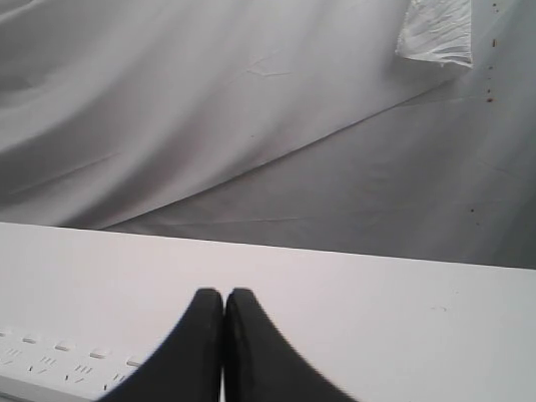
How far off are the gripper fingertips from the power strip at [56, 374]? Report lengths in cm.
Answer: 38.0 cm
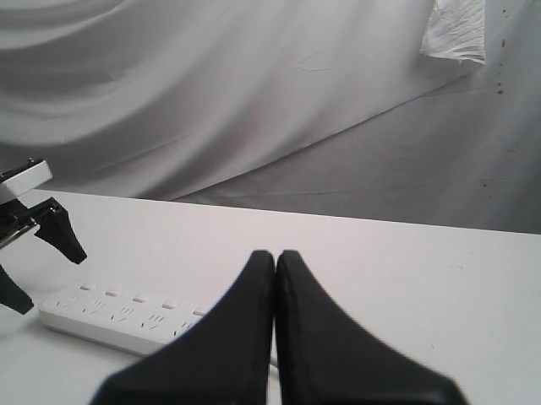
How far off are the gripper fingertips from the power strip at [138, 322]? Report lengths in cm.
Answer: 37.6 cm
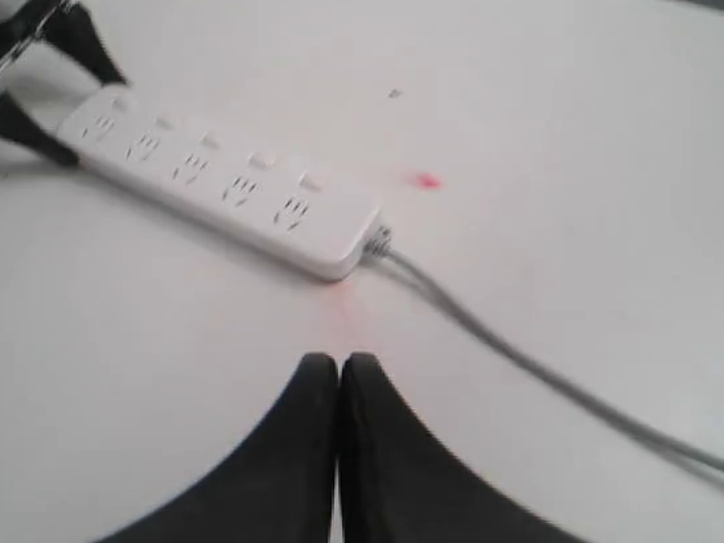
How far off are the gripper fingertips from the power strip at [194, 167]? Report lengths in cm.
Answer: 36.9 cm
